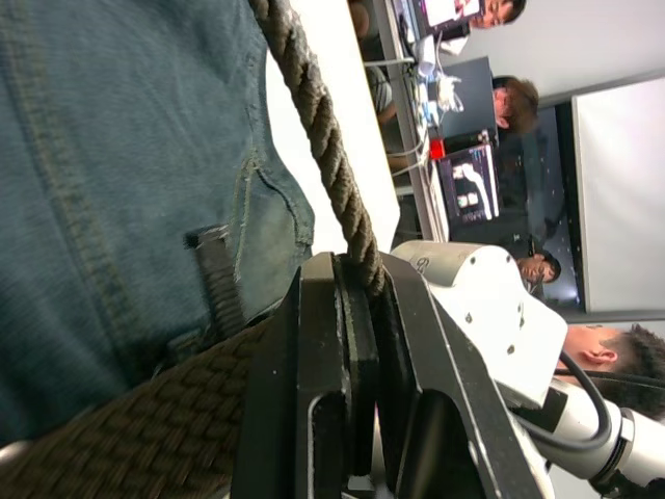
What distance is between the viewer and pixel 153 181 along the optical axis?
19.8 cm

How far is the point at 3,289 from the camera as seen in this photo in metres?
0.136

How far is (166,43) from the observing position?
211 millimetres

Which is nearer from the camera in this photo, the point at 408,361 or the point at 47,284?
the point at 408,361

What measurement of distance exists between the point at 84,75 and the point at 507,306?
0.205 meters

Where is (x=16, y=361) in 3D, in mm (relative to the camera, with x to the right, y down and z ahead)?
(-105, 37, 133)

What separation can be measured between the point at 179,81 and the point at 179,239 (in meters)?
0.088

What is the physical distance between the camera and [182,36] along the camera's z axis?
0.221 meters

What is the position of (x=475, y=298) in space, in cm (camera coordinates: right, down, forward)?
(5.8, 2.0, 16.6)

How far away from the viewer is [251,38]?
0.280 m

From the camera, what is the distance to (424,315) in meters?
0.068

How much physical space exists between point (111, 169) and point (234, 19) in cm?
14.0

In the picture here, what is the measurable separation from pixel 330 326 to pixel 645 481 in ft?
1.014

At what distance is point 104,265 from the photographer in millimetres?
170

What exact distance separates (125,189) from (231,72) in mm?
122

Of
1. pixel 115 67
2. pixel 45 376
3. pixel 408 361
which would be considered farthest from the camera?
pixel 115 67

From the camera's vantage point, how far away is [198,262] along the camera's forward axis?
0.208 metres

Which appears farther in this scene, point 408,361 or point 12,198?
point 12,198

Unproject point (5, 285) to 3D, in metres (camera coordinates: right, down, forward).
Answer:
(-0.111, 0.012, 0.137)

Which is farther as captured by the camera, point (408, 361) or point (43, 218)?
point (43, 218)

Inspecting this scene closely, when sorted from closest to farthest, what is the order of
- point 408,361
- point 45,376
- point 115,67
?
point 408,361, point 45,376, point 115,67

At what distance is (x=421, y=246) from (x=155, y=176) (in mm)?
137

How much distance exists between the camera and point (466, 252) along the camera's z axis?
176mm
